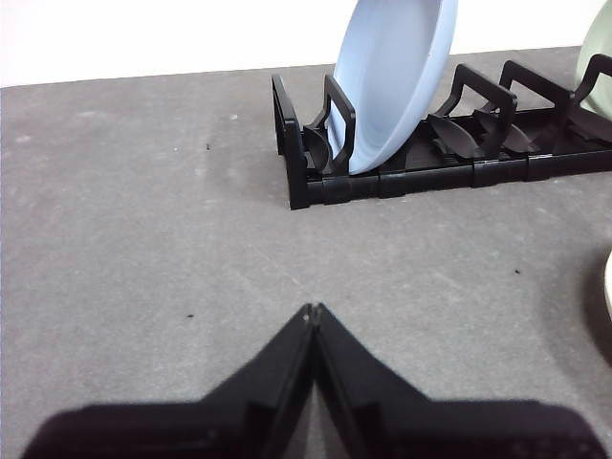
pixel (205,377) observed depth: 235 millimeters
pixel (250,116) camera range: 527 millimeters
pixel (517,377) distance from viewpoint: 231 millimeters
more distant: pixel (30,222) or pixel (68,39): Pixel (68,39)
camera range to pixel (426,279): 292 millimeters
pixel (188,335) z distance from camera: 258 millimeters
